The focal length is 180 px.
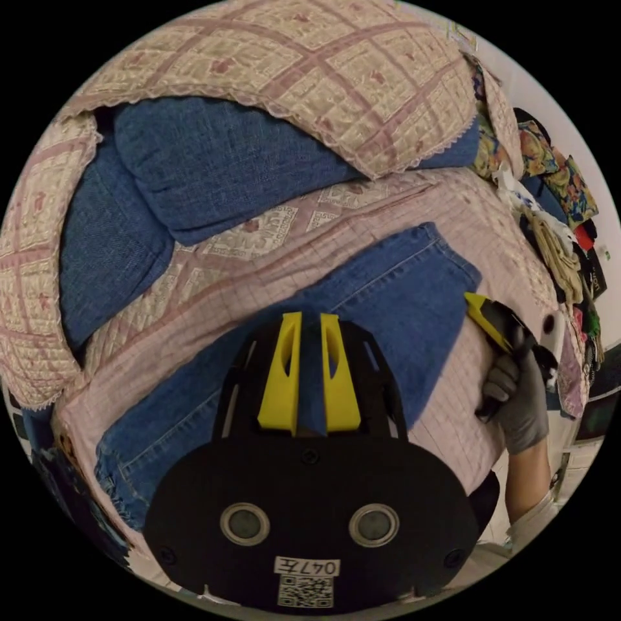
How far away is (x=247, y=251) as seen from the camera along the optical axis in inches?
16.46

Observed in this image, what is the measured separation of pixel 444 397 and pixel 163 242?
81.1 centimetres

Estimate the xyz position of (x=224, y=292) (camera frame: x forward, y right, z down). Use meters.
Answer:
(0.361, -0.187, -0.052)

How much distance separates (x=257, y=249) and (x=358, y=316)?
0.953ft

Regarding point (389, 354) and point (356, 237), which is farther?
point (356, 237)

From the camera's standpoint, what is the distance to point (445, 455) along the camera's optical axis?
272 millimetres

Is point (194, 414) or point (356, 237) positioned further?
point (356, 237)

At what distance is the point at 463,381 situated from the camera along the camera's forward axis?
0.32m

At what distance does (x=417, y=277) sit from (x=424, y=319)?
0.310 ft

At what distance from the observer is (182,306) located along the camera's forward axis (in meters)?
0.35

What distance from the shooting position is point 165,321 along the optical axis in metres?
0.35

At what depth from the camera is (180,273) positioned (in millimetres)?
411

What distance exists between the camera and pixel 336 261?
397 mm

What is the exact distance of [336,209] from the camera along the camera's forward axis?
46.0 centimetres

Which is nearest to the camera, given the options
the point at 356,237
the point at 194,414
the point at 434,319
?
the point at 194,414

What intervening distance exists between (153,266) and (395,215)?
2.312 ft

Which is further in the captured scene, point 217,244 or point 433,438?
point 217,244

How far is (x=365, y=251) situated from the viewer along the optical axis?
0.37 meters

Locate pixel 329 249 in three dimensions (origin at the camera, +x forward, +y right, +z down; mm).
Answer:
(409, 41, -157)

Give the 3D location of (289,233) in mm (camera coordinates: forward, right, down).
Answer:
(436, -57, -212)

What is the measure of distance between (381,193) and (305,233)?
0.31 meters

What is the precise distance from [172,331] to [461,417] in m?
0.69

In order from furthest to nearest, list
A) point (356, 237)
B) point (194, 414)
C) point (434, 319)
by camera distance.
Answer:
point (356, 237)
point (434, 319)
point (194, 414)
